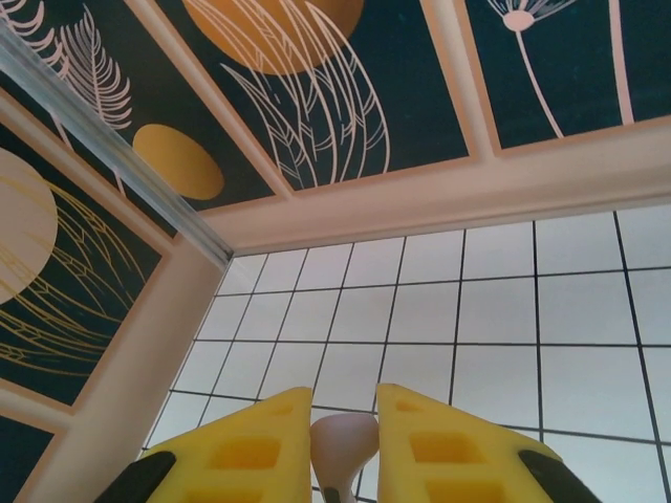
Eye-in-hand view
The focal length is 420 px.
What's the distance to the lavender bud at column 344, row 445 from the camera position, in millimetres? 91 mm from the camera.
Estimate the camera's range to the spot at column 654, row 138. Use millimetres. Depth: 497 mm.
What's the depth of the spot at column 523, row 366 in this frame, in millimetres? Close to 488 mm.
How far from the spot at column 74, row 464 is the lavender bud at column 344, row 445, in millimetres? ~762 mm
